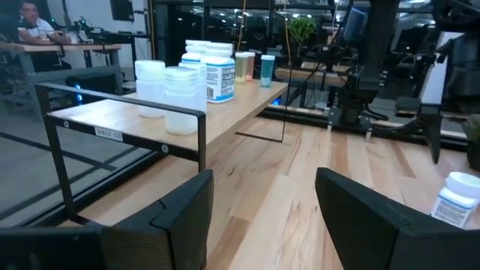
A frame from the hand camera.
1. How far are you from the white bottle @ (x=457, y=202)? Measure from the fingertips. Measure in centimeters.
34.9 centimeters
